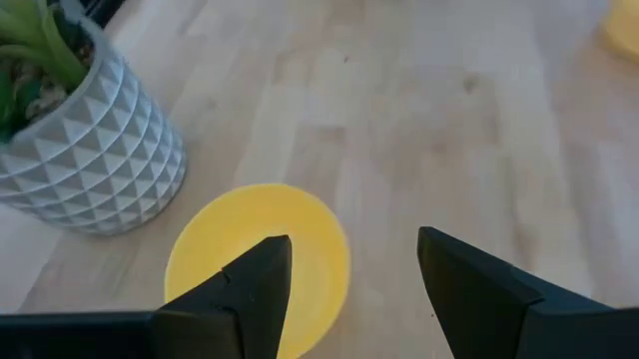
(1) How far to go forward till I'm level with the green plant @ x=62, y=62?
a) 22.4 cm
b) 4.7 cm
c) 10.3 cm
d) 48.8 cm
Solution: c)
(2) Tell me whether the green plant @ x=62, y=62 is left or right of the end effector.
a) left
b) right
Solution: a)
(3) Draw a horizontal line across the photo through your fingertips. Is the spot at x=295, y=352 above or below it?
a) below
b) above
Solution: a)
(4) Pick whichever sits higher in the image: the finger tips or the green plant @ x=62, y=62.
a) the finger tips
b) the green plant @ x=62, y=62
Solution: b)
